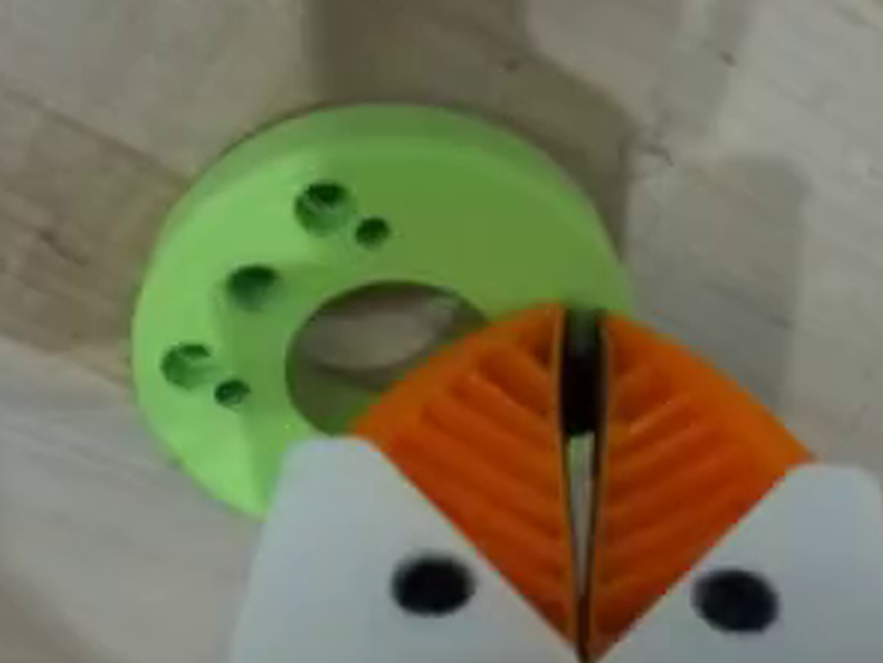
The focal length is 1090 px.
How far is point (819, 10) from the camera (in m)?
0.19
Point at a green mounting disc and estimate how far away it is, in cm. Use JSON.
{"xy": [364, 197], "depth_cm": 19.7}
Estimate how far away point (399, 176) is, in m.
0.20
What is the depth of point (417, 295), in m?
0.22
